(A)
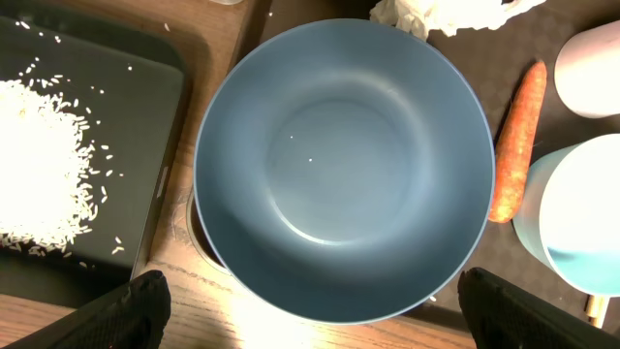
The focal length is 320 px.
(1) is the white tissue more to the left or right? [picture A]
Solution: right
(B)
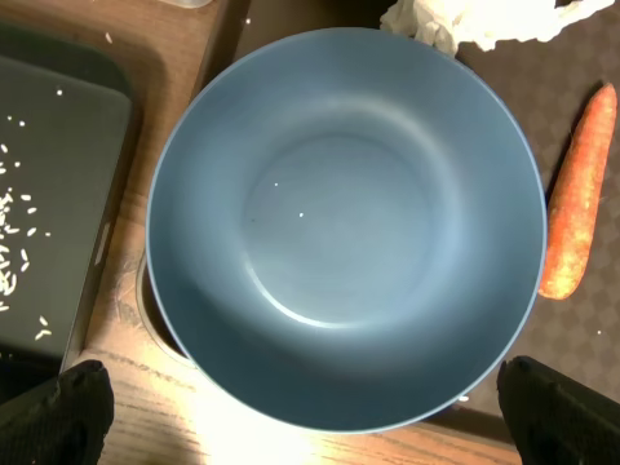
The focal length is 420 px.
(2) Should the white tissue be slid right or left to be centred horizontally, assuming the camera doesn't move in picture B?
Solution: left
